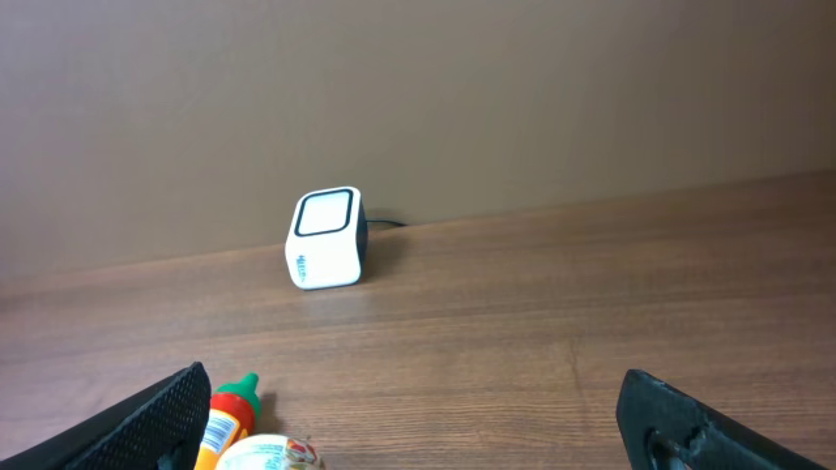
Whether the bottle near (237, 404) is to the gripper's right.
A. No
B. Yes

A

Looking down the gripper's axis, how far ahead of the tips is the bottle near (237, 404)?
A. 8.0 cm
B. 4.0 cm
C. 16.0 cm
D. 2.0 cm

C

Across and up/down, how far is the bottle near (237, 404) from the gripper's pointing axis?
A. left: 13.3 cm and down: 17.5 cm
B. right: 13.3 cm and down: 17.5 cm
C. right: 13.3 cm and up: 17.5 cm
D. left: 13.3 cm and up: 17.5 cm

A

